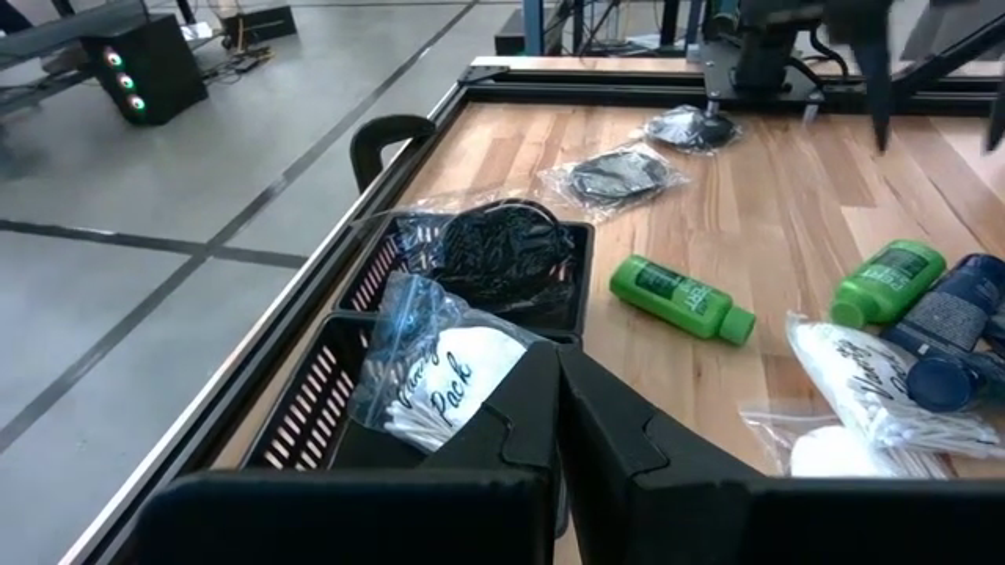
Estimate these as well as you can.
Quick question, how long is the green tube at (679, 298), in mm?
101 millimetres.
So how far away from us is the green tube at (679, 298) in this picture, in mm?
355 millimetres.
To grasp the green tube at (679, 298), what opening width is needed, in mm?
35 millimetres.
